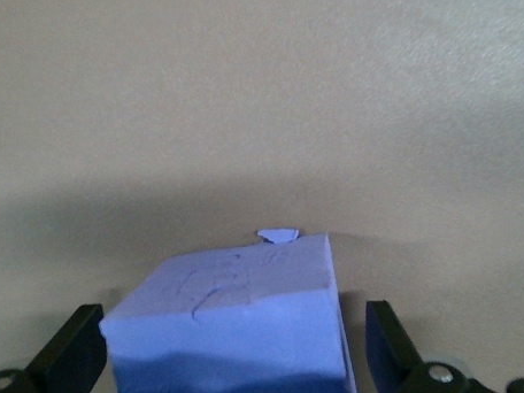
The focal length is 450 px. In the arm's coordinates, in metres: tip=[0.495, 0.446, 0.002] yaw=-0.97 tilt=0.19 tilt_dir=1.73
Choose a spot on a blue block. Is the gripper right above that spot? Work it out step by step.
Blue block: pixel (231, 334)
Where the gripper would land: (236, 309)
Offset right in the image ≈ 0.012 m
Offset up in the image ≈ 0.017 m, ignoring height (the point only appears below the landing spot because of the viewpoint)
Image right, in the arm's axes = (cos(yaw), sin(yaw)) = (cos(-0.97), sin(-0.97)) = (0.565, -0.825)
Image up, in the arm's axes = (-sin(yaw), cos(yaw)) = (0.825, 0.565)
Move = offset right × image right + offset up × image up = 0.012 × (0.565, -0.825) + 0.017 × (0.825, 0.565) = (0.021, 0.000) m
Target = tip + move = (0.495, 0.446) + (0.021, 0.000) = (0.516, 0.446) m
Distance to move = √(0.021² + 0.000²) = 0.021 m
Lined up (within 0.02 m)? 0.021 ≥ 0.02, so no
